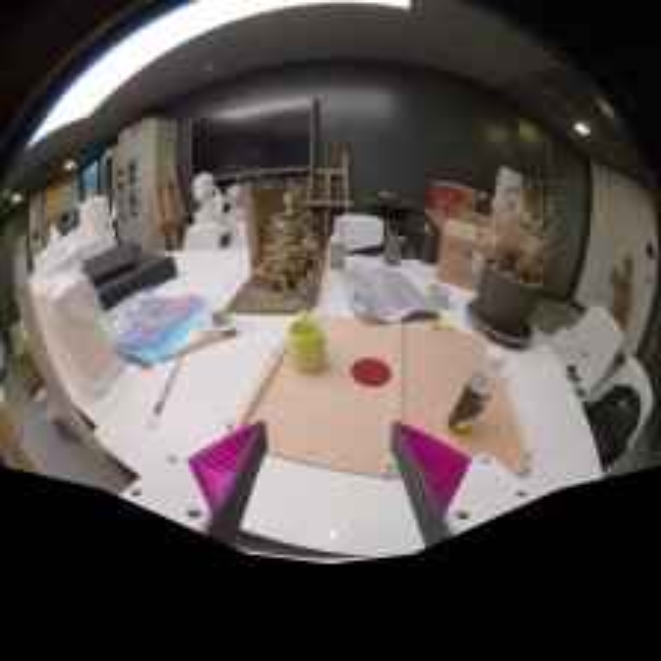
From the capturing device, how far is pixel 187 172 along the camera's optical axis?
2.359m

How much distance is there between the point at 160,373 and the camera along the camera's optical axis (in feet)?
1.731

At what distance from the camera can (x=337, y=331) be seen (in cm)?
69.5

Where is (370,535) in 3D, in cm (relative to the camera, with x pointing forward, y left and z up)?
(27.0, -5.4, -29.1)

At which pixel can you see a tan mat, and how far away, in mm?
(355, 420), 452 mm

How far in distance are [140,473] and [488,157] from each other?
10.704 ft

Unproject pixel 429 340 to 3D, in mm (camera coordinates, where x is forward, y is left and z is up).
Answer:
(665, -263, -32)

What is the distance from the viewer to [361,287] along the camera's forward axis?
0.920 metres

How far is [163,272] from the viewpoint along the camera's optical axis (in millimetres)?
986

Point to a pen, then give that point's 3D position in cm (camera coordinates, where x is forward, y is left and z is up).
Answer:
[166,388], at (48.2, 37.2, -13.3)

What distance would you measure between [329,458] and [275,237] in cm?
72.8

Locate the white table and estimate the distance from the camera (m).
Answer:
(326, 509), 0.310 m

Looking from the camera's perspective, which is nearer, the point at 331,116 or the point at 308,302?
the point at 308,302

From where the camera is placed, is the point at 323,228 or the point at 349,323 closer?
the point at 349,323

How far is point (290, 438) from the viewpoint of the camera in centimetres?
41.7

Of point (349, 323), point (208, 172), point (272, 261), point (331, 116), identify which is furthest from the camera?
point (208, 172)

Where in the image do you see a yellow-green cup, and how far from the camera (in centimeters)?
(308,346), 50.9 centimeters

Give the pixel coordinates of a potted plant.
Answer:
(509, 290)

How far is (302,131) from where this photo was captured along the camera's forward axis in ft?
6.483

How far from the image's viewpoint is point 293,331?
55.4 centimetres

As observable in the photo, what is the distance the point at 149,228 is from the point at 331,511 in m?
3.452

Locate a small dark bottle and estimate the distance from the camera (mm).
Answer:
(473, 396), 355 mm

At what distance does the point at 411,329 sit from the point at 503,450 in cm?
42.9
